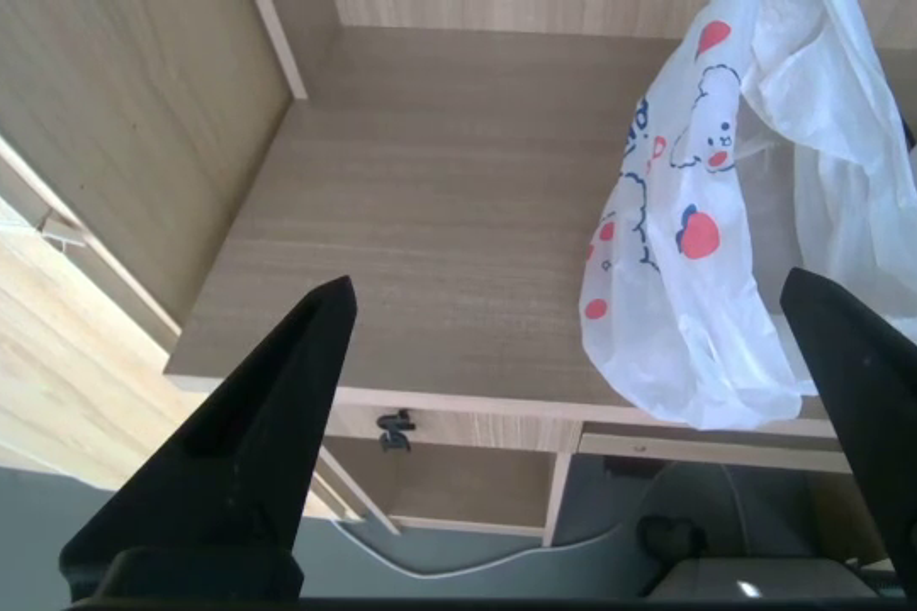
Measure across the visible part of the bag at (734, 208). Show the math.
Physical span: about 25.0 cm
Opposite edges: (681, 43), (799, 410)
Apparent span = sqrt((799 - 681)^2 + (410 - 43)^2) = 386 px
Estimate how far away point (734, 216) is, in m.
0.311
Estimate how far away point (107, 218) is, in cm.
39.8
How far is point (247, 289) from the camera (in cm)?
46.7
